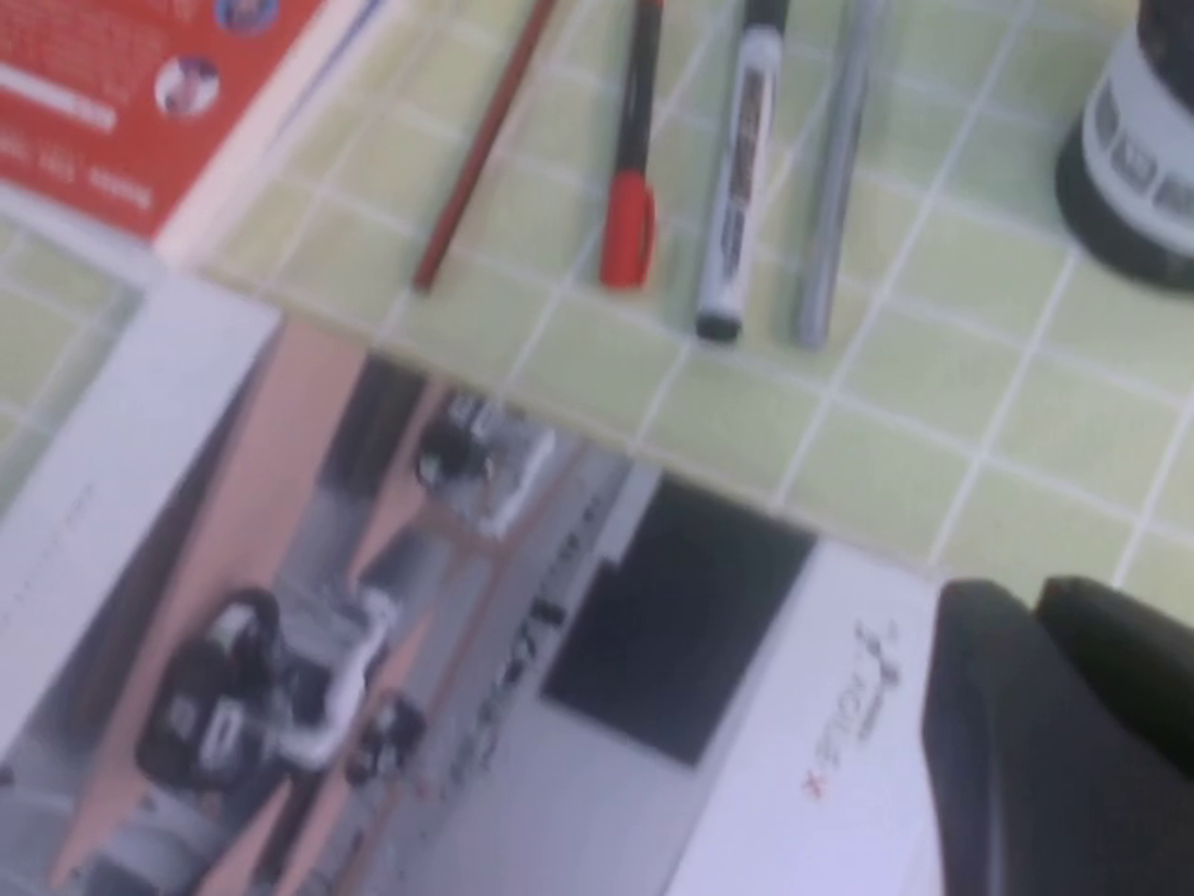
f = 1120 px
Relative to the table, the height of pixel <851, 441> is zero centimetres.
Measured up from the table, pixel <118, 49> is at three centimetres.
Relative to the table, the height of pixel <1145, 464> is zero centimetres.
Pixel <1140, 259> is two centimetres above the table.
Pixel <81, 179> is two centimetres above the table.
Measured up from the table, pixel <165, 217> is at two centimetres.
